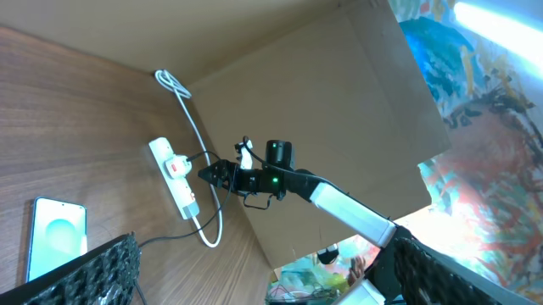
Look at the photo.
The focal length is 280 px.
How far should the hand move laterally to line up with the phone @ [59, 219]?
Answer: 0.277 m left
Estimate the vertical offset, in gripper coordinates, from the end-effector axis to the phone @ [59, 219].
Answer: 0.163 m down
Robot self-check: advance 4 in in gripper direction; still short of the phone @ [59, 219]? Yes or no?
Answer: yes
